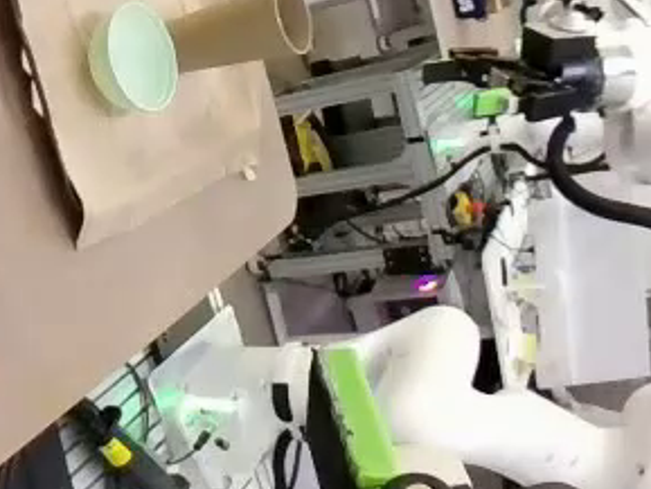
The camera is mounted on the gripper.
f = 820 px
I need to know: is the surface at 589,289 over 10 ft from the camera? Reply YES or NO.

NO

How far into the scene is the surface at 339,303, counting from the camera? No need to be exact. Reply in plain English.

Close to 11 ft.

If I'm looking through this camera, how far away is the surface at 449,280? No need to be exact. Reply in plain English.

Roughly 10 ft.

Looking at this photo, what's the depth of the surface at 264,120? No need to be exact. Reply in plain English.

Roughly 4 ft.

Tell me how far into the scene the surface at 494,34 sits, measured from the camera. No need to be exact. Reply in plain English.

The depth is 9 ft.

